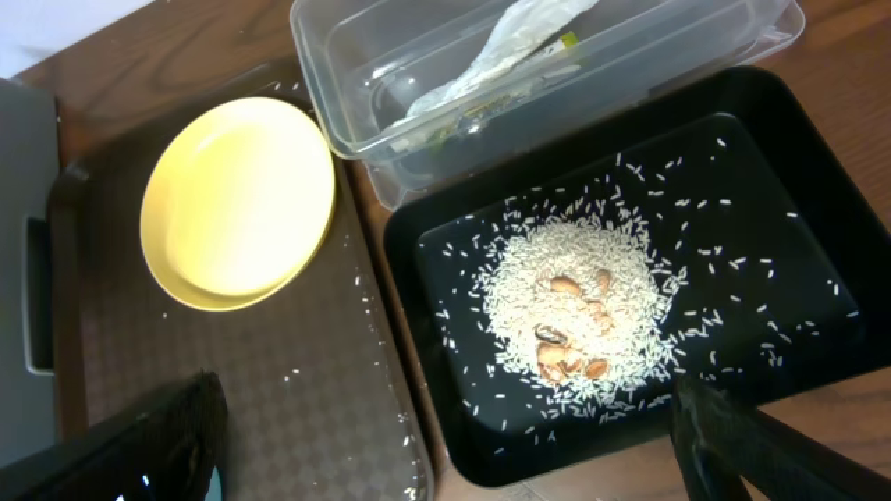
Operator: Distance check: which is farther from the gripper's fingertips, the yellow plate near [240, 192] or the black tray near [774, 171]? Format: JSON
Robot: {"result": "yellow plate"}
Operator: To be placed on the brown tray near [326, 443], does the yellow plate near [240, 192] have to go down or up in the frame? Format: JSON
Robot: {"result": "down"}
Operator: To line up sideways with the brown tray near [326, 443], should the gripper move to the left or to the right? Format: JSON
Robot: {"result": "left"}
